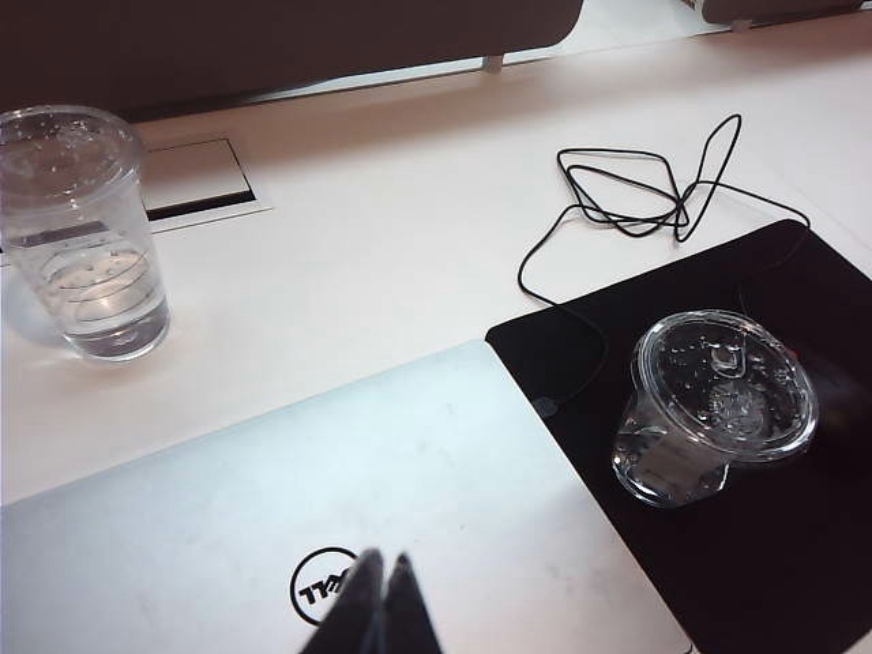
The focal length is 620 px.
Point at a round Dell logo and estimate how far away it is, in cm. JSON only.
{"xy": [319, 575], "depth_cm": 33.3}
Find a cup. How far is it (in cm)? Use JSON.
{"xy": [74, 224], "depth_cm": 32.4}
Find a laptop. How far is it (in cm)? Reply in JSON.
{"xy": [215, 544], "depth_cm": 33.8}
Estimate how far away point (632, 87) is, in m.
0.747
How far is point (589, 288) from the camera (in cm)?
52.3
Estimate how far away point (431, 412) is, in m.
0.407
